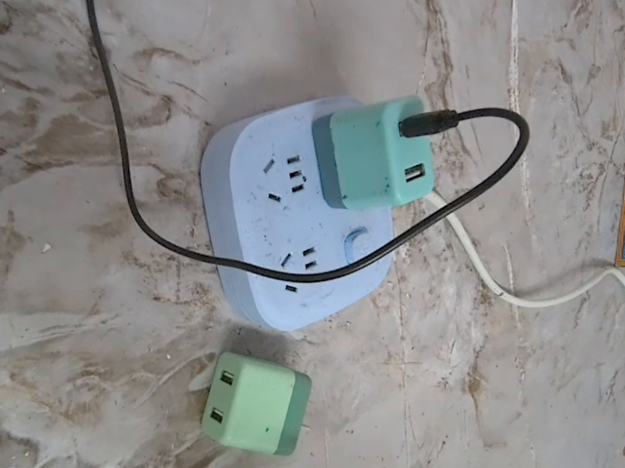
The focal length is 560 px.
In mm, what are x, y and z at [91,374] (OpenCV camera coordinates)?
(-99, 59, 233)

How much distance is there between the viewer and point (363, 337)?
13.58 inches

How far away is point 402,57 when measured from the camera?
35.3 cm

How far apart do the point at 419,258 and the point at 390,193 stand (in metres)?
0.138

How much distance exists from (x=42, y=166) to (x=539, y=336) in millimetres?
403

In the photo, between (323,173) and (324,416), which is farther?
(324,416)

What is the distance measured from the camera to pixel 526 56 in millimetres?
437

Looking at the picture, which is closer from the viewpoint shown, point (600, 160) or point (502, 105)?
point (502, 105)

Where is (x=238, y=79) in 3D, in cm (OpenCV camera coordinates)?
(-3.8, -6.9, 27.8)

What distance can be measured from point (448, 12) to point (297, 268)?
20.0cm

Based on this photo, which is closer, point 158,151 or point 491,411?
point 158,151

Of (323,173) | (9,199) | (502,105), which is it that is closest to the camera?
(9,199)

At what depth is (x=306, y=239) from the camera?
0.272 metres

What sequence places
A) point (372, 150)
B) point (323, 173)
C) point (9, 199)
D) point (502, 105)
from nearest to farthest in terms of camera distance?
point (9, 199)
point (372, 150)
point (323, 173)
point (502, 105)

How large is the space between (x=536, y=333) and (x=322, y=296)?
26.3 centimetres

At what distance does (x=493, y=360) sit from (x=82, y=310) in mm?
317

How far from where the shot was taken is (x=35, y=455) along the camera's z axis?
218mm

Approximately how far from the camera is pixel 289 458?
31.1cm

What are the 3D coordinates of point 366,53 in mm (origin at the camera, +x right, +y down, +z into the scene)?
(27, -93, 334)

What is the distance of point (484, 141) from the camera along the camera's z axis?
16.22 inches

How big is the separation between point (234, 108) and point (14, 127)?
0.104 m

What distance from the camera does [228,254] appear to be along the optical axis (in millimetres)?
259

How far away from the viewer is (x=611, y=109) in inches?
20.57
